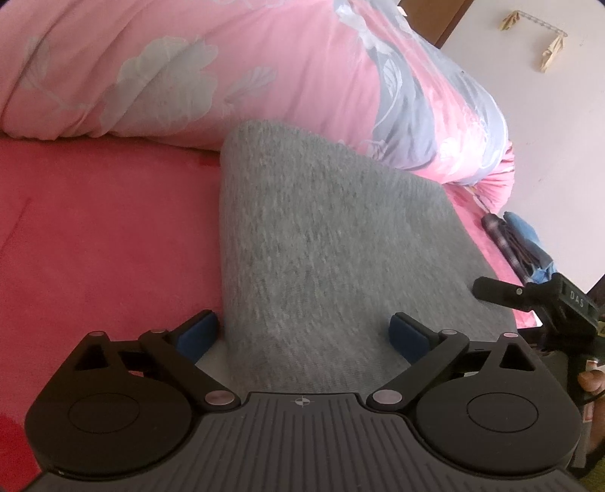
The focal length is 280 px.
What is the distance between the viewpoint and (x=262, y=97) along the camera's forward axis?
231 mm

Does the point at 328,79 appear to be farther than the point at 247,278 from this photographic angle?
Yes

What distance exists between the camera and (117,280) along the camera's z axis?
135 millimetres

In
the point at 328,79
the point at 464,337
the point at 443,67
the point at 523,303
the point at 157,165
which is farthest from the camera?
the point at 443,67

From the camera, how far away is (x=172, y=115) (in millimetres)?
199

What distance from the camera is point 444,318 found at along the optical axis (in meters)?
0.160

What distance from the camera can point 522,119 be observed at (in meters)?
1.141

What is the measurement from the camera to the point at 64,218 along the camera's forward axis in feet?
0.451

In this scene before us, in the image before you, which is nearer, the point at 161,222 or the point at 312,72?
the point at 161,222

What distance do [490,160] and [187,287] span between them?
0.682 metres

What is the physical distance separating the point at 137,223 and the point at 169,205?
33mm

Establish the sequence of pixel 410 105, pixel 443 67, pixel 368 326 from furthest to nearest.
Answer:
pixel 443 67
pixel 410 105
pixel 368 326

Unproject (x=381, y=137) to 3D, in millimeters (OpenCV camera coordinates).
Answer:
(108, -154, 359)

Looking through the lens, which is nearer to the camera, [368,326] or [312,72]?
[368,326]

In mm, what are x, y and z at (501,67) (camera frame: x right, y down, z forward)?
(1291, -1177, 1200)

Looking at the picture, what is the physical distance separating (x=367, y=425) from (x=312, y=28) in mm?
324

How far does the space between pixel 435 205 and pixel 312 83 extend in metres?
0.171

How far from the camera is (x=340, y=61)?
0.851 ft

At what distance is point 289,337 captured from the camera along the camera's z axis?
0.380 ft

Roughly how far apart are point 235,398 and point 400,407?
0.132ft

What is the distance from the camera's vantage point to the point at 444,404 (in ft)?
0.176

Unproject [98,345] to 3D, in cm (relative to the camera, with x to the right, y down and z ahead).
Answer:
(-7.0, 3.3, 7.3)
